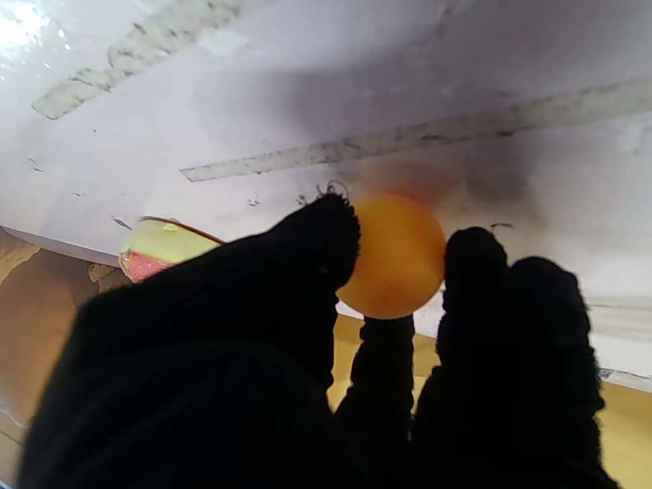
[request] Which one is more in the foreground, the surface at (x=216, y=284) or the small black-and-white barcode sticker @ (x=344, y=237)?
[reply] The camera can't see the small black-and-white barcode sticker from here.
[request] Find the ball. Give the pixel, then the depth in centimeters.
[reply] (x=393, y=256), 11.0cm
